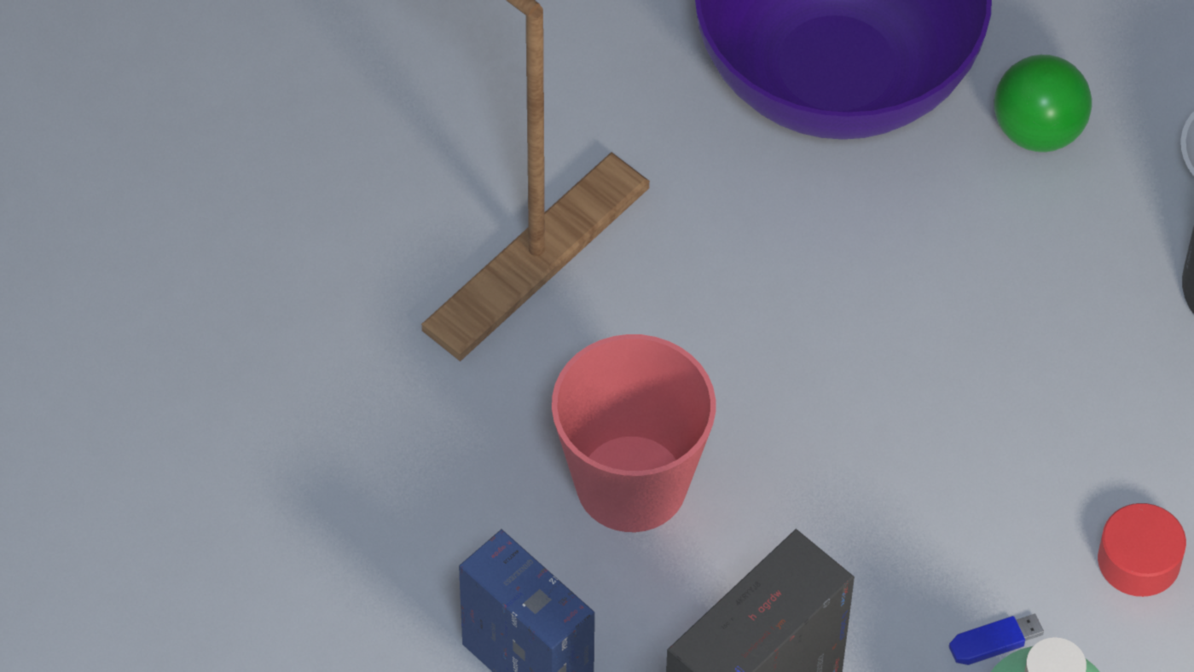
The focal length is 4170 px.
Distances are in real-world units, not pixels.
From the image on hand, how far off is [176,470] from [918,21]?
20.47 inches

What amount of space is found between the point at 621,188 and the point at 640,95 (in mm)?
76

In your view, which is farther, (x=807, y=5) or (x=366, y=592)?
(x=807, y=5)

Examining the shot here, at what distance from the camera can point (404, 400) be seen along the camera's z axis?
7.712ft

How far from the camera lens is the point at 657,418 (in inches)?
91.24

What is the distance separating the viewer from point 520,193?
2424 millimetres

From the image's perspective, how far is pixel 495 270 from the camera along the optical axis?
93.77 inches

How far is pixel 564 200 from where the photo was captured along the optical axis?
2407 millimetres

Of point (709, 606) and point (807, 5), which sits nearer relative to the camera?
point (709, 606)

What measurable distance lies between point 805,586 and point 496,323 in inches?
13.53

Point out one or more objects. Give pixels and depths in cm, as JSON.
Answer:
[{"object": "cylinder", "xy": [1141, 549], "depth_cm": 227.5}, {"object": "ball", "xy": [1042, 103], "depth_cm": 239.7}]

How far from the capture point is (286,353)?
7.763ft

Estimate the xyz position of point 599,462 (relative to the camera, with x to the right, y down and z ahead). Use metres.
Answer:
(0.001, 0.071, 2.326)

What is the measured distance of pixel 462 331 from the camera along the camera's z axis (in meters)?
2.361

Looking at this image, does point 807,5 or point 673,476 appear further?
point 807,5

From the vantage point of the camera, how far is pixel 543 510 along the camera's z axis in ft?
7.593

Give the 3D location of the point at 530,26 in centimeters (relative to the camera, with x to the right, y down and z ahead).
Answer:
(-3.5, -16.3, 219.5)

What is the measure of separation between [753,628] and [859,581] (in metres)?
0.219
